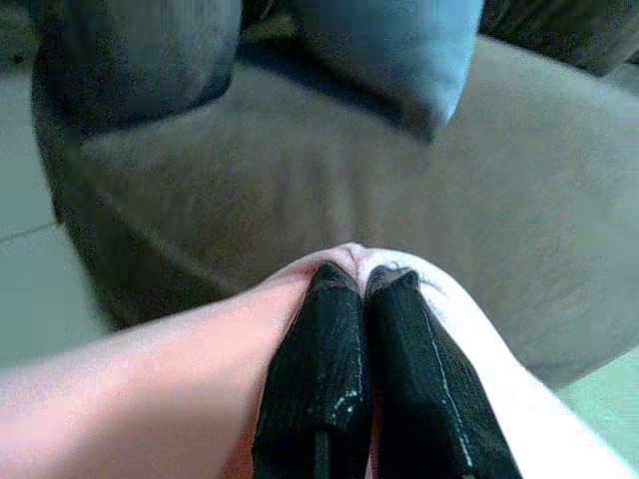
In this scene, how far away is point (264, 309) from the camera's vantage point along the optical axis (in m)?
0.100

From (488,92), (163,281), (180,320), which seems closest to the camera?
(180,320)

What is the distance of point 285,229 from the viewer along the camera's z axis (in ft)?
0.784

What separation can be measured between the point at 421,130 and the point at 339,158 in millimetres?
70

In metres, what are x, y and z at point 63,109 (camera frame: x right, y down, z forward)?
(-0.201, -0.101, 0.308)

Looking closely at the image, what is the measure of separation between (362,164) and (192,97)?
0.418ft

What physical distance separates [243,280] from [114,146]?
13.4 centimetres

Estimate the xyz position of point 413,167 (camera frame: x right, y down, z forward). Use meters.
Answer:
(0.060, -0.049, 0.270)

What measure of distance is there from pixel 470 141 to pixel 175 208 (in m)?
0.211

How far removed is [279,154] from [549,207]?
0.631 feet

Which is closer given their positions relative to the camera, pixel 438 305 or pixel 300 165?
pixel 438 305

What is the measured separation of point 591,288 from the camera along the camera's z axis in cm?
27.0

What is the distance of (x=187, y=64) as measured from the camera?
0.255 m

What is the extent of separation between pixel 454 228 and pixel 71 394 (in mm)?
219

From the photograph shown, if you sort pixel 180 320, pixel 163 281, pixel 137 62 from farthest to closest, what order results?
pixel 163 281 > pixel 137 62 > pixel 180 320

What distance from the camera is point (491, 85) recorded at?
36.0 centimetres

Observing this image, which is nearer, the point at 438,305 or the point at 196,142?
the point at 438,305

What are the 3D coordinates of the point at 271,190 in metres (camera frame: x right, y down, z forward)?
(-0.032, -0.031, 0.249)

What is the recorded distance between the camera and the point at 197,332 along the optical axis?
97 mm

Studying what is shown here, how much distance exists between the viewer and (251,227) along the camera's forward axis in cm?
24.0

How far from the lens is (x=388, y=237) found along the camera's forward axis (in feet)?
0.793

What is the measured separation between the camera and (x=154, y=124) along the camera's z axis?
10.70 inches
